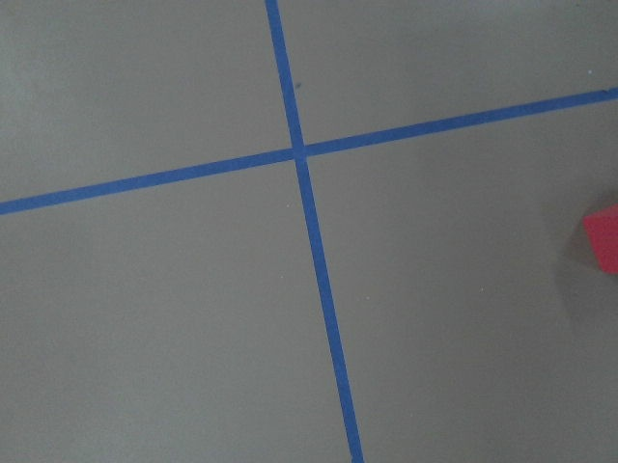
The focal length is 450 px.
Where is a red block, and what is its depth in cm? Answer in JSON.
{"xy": [602, 224], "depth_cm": 35.9}
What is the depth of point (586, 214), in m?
0.38
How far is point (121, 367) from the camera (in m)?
0.37
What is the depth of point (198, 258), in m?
0.37
